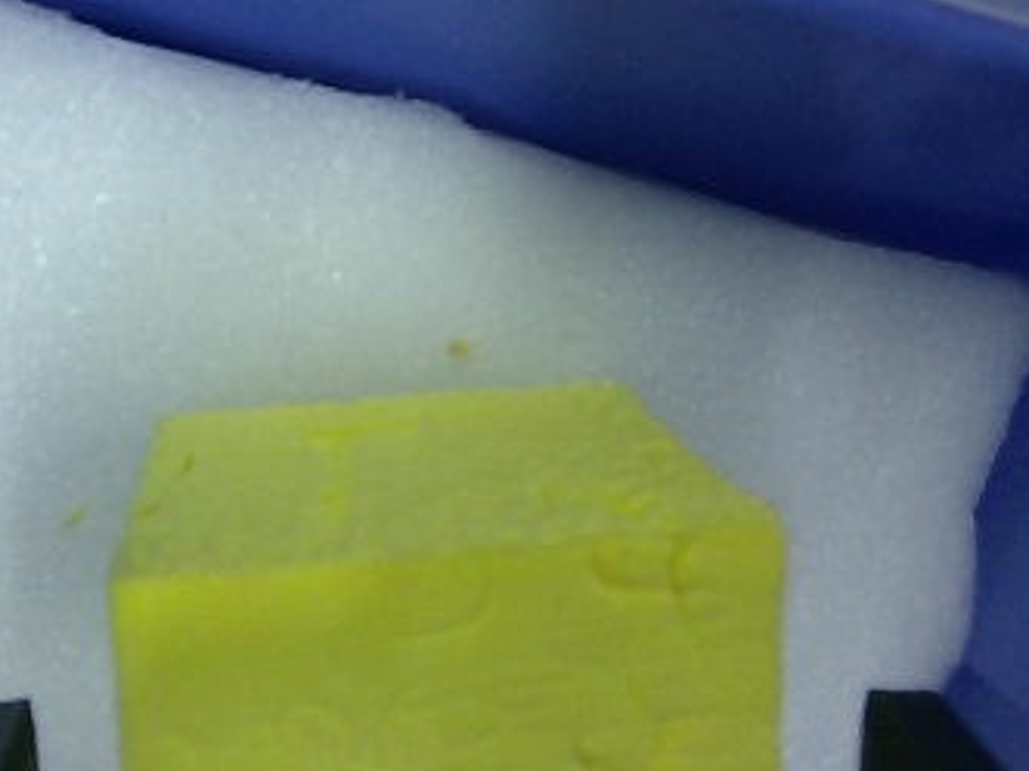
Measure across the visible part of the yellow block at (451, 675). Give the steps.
Physical size: about 5.8 cm
Edge pixels: (119, 675), (776, 675)
Size in the image = 776 - 119 = 657 px
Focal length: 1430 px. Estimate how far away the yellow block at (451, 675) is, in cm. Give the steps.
Depth = focal length * physical size / size in the image = 1430 * 5.8 / 657 = 12.6 cm
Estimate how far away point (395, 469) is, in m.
0.149
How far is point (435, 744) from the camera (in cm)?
12.6
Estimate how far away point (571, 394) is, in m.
0.175
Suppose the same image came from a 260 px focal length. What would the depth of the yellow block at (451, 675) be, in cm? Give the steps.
Depth = focal length * physical size / size in the image = 260 * 5.8 / 657 = 2.3 cm
